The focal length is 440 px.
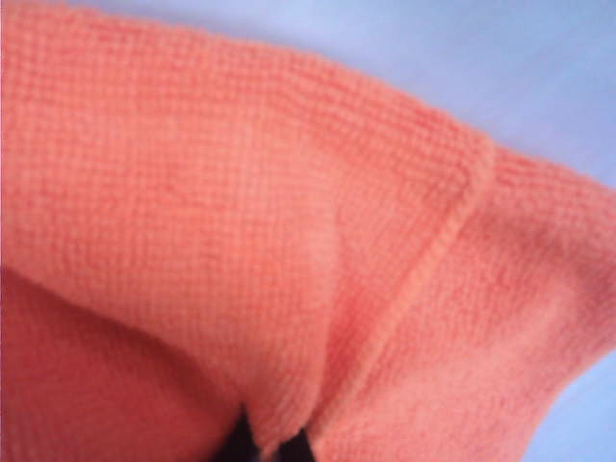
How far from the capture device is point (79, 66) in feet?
0.248

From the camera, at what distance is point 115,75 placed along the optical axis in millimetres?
77

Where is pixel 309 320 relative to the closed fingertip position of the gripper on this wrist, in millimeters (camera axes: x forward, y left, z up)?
(-7, -8, 20)

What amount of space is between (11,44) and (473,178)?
8.9 cm

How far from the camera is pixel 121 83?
7.7 centimetres

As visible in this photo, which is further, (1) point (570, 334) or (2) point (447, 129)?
(1) point (570, 334)

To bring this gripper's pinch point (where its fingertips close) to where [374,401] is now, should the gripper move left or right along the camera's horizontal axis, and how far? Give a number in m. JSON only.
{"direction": "right", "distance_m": 0.023}

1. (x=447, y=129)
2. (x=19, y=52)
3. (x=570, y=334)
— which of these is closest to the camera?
(x=19, y=52)

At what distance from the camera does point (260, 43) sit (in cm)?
8.0

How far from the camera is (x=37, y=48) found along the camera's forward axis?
73 mm

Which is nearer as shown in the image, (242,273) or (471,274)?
(242,273)

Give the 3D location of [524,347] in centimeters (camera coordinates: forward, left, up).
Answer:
(11.2, -5.3, -3.0)

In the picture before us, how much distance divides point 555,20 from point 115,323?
0.106 meters

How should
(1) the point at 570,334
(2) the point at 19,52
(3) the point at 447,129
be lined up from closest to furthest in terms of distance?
(2) the point at 19,52, (3) the point at 447,129, (1) the point at 570,334

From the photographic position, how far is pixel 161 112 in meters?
0.078

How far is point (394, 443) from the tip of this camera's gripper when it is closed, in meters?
0.034

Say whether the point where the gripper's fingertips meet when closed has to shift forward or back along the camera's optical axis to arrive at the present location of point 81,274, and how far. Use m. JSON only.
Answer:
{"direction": "back", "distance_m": 0.019}

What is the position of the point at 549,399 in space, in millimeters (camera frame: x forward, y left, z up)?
(119, -63, -45)

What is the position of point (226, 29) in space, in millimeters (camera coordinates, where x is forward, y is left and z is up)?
(79, 16, 36)

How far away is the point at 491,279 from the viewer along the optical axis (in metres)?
0.104

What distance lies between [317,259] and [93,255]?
0.040 meters

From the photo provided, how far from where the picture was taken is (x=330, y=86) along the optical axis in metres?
0.084

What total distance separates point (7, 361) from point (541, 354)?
11.9 centimetres

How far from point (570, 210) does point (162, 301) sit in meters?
0.090

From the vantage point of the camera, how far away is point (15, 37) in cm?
7.2

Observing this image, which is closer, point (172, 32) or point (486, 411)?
point (172, 32)

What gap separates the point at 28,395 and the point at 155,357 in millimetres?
22
